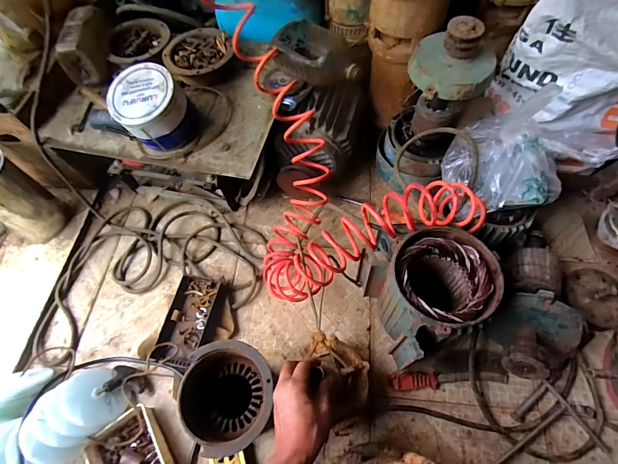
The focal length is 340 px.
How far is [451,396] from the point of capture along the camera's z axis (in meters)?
0.64

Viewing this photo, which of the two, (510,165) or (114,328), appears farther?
(114,328)

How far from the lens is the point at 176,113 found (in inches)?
23.98

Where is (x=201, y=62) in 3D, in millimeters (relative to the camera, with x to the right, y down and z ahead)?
(-231, -364, 741)

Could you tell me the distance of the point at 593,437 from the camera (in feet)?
1.94

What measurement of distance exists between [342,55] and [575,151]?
453mm

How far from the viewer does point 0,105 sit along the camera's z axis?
744 millimetres

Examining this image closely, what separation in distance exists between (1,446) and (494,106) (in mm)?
1129

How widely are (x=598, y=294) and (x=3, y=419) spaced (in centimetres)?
110.9

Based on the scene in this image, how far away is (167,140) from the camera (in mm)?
642

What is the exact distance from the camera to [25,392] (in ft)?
2.04

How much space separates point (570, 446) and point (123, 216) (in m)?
1.04

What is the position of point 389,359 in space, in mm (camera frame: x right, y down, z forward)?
(157, 248, 670)

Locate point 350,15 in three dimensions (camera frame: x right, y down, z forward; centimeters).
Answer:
(9.4, -49.6, 79.1)

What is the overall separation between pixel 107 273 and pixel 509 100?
976 millimetres

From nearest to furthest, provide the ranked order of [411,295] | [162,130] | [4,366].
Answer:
[411,295]
[162,130]
[4,366]

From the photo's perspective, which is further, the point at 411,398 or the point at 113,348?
the point at 113,348

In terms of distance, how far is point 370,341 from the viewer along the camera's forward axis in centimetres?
70.0

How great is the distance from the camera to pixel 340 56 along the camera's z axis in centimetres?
64.5

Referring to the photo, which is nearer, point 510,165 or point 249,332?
point 510,165

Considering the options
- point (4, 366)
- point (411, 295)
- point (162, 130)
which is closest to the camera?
point (411, 295)

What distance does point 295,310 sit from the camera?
0.73 metres

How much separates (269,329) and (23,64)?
29.60 inches
